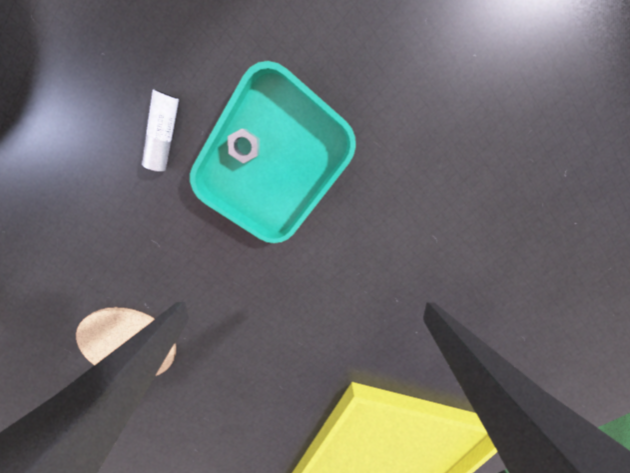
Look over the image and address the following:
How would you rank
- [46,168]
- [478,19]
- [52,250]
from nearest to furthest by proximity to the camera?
1. [478,19]
2. [46,168]
3. [52,250]

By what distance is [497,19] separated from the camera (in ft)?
0.51

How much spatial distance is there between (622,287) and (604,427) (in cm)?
256.7

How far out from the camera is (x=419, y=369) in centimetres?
28.0

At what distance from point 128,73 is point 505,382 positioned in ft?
0.81

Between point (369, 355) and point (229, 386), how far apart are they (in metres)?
0.17

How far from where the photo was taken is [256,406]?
0.978 ft

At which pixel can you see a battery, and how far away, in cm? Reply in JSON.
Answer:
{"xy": [159, 130], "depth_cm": 16.2}

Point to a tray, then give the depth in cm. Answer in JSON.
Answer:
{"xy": [282, 159], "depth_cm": 18.2}

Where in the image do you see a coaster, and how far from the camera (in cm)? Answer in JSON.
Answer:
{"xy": [112, 333], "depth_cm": 24.2}

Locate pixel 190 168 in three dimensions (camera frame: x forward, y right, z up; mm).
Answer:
(186, -94, 51)

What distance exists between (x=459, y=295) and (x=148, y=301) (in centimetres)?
29.9

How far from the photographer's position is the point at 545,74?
167 millimetres

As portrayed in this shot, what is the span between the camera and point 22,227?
20.1 centimetres

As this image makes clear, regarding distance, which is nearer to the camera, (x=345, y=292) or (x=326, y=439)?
(x=345, y=292)

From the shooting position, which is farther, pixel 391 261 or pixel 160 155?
pixel 391 261

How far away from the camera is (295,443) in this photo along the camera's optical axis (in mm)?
331

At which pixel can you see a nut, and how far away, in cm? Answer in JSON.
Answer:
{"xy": [235, 145], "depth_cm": 17.2}

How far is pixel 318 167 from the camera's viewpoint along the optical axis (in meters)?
0.18

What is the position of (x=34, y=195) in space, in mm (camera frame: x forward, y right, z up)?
(191, -216, 32)

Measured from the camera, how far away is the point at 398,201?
0.657ft
